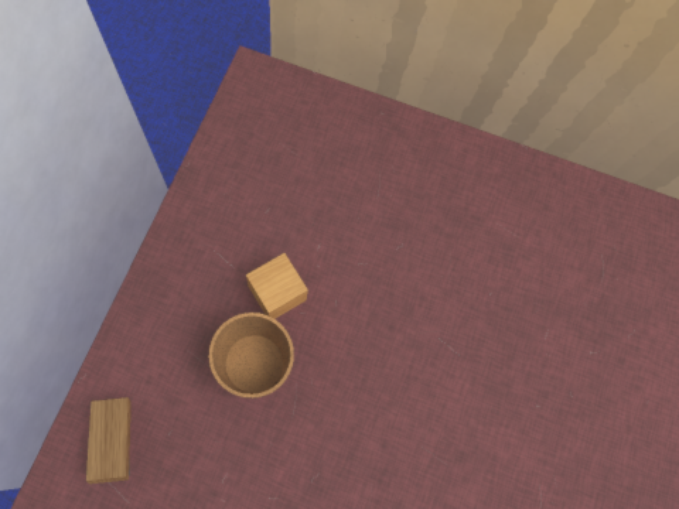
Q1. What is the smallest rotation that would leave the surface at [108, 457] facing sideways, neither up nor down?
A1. 75°

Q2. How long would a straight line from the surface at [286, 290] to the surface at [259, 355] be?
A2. 104 mm

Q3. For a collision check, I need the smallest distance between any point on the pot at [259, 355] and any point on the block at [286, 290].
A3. 11 mm

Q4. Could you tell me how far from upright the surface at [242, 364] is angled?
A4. 90°

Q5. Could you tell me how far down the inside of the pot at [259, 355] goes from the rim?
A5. 87 mm

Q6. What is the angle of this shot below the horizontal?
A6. 72°

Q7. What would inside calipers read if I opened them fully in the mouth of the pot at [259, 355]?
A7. 97 mm

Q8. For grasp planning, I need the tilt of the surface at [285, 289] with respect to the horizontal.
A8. 0°

